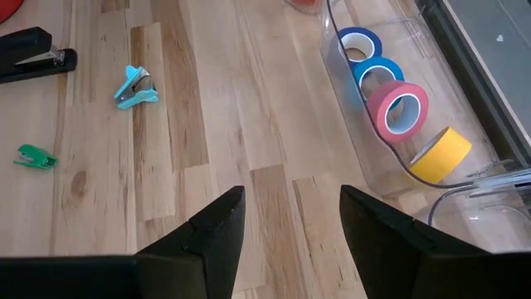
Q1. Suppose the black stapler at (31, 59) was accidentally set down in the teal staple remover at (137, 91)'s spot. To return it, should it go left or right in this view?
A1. Left

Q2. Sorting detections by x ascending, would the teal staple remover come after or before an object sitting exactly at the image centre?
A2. Before

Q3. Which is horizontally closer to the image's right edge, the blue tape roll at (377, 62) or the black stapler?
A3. The blue tape roll

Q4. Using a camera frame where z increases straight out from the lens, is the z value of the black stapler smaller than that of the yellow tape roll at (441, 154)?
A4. No

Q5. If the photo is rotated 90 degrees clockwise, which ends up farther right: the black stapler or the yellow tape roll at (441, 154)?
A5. The black stapler

